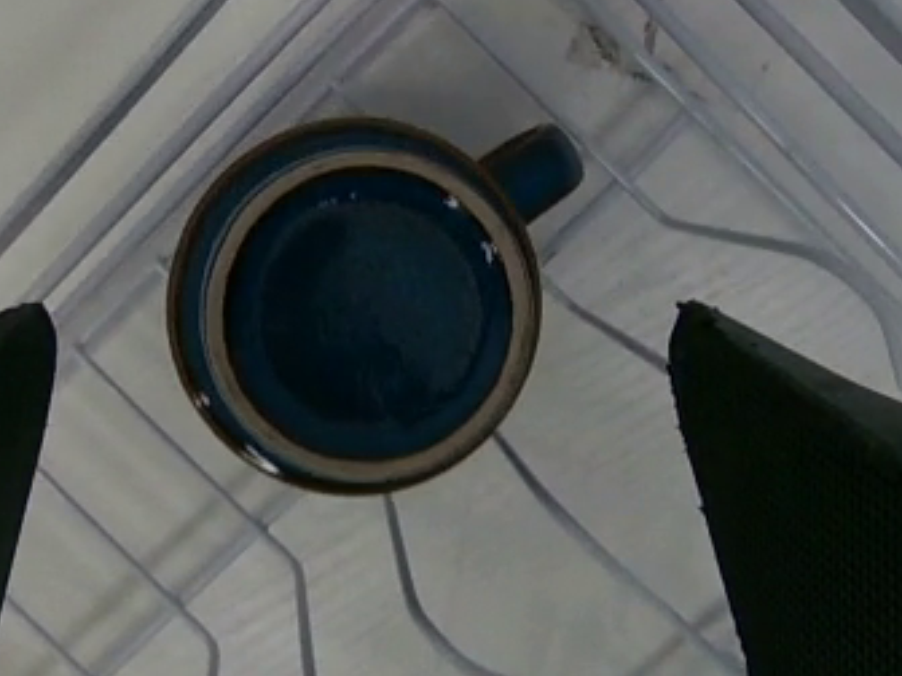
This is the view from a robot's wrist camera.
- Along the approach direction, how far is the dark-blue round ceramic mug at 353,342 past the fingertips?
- 0.6 cm.
